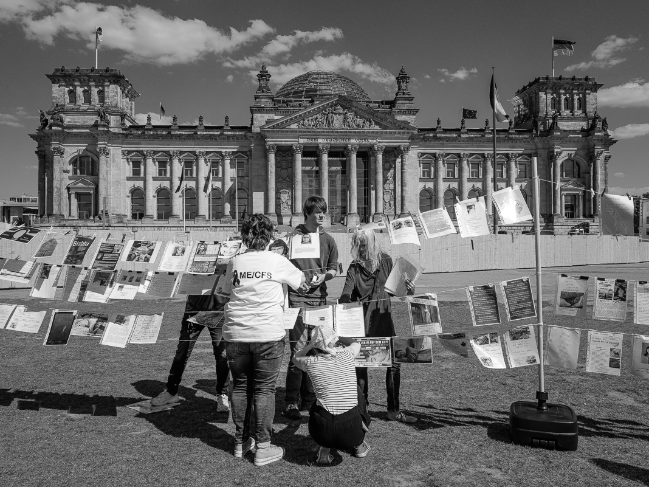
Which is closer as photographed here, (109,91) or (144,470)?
(144,470)

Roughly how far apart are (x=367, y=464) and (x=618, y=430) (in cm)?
292

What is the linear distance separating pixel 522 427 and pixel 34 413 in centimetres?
562

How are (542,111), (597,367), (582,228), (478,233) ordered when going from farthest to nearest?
(542,111), (582,228), (478,233), (597,367)

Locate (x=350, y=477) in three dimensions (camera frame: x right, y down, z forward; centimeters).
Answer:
(23, 208, 425)

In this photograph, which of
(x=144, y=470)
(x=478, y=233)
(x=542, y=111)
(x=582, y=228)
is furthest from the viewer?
(x=542, y=111)

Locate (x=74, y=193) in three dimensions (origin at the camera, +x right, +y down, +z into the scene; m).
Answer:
(-28.89, -5.83, 54.83)

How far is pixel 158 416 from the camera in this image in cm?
573

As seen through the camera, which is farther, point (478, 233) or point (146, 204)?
point (146, 204)

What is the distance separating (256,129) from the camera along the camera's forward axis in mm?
55444

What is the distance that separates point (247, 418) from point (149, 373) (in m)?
3.62

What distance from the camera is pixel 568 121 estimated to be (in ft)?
199

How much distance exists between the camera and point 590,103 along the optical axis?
61.4m

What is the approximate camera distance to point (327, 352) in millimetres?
4587

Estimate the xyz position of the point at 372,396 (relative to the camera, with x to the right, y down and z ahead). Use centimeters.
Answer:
(66, 207, 649)

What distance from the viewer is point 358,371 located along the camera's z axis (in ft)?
17.6

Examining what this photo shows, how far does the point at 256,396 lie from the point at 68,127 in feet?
193

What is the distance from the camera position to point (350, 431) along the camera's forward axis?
4394 mm

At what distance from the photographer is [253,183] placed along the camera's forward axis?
55.9 metres

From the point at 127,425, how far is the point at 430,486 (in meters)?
3.44

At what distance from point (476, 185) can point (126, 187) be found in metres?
42.1

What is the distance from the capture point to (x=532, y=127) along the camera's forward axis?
61563 mm

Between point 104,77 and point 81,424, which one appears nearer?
point 81,424
